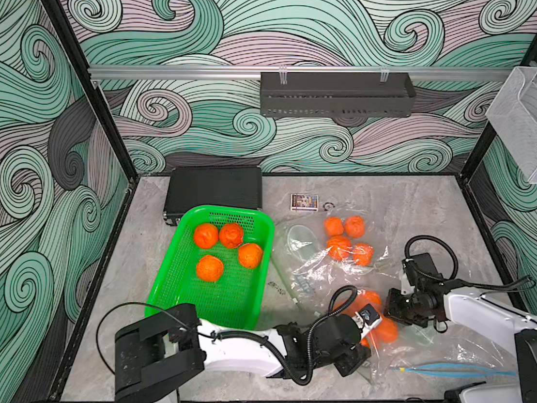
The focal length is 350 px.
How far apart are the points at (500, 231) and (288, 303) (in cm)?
70.5
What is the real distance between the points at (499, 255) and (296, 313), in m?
0.665
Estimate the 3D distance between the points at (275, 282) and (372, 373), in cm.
34.7
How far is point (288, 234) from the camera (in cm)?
102.6
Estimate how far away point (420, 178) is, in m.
1.232
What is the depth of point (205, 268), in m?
0.925
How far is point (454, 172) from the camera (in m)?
1.273
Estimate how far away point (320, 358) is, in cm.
64.3
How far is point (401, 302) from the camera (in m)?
0.808
